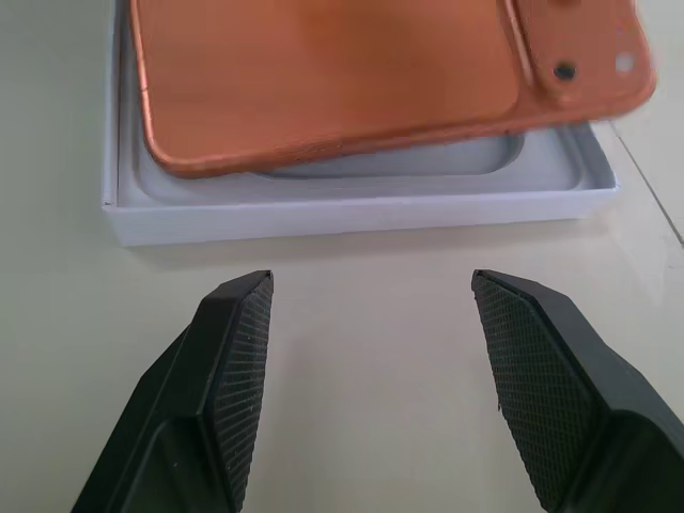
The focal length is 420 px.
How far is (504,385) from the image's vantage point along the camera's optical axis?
3.32 inches

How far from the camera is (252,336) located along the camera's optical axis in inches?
3.05

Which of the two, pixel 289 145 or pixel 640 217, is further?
pixel 640 217

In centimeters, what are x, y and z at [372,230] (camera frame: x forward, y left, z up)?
(15.0, -1.3, 0.9)

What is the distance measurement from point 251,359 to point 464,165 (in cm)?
13.3

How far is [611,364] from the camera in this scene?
62 mm

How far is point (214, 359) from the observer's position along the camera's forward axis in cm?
6.4

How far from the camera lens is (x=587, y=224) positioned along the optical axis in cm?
18.0

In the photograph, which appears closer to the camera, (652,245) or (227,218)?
(227,218)

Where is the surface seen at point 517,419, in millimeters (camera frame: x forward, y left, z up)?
(78, -34, -30)

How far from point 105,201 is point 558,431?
125mm

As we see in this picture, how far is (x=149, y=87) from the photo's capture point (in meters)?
0.123

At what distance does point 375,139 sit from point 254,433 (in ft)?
0.306

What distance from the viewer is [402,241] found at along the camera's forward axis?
0.148m

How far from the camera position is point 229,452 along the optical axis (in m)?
0.064

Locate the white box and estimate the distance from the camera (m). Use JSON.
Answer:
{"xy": [352, 208], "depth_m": 0.141}

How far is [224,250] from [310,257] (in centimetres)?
2.7
